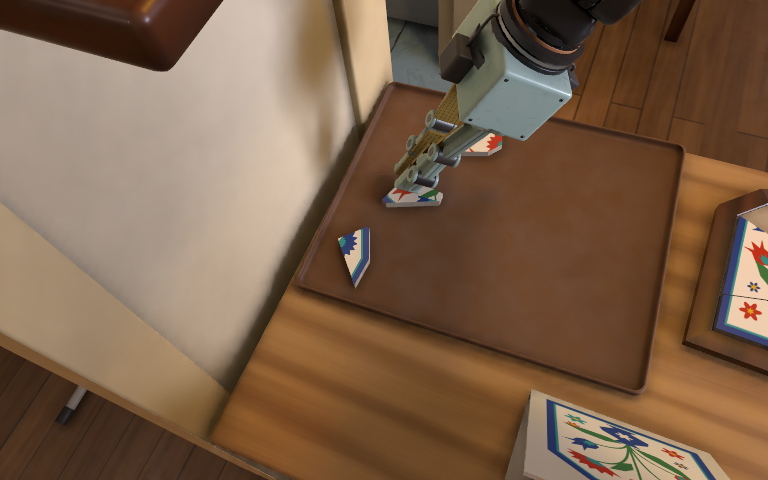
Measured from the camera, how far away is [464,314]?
719 mm

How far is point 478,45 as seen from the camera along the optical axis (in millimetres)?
558

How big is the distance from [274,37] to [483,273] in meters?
0.371

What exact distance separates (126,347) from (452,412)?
0.356m

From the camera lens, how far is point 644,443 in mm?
586

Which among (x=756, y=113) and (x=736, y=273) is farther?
(x=756, y=113)

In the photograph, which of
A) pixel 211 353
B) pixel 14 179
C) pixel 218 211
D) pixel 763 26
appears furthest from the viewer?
pixel 763 26

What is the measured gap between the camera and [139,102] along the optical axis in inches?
17.47

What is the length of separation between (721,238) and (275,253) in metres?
0.553

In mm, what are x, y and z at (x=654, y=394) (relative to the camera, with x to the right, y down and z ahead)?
(302, 172, 659)

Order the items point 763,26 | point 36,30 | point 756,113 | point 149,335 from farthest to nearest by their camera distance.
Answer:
point 763,26 > point 756,113 > point 149,335 > point 36,30

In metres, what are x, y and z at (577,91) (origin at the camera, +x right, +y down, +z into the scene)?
(0.599, -0.460, 1.830)

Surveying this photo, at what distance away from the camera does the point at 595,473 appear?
1.522 ft

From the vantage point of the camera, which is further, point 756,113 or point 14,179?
point 756,113

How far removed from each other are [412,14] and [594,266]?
1.492 metres

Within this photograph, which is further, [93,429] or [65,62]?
[93,429]

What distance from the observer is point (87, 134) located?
15.98 inches

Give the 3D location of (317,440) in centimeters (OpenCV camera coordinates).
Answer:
(-7.5, 22.6, 66.5)

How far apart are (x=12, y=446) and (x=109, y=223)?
1.311 m

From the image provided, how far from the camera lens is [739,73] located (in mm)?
1811

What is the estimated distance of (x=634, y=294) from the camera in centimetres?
71.3

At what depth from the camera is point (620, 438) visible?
0.578 meters

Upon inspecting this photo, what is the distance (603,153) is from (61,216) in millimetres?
674
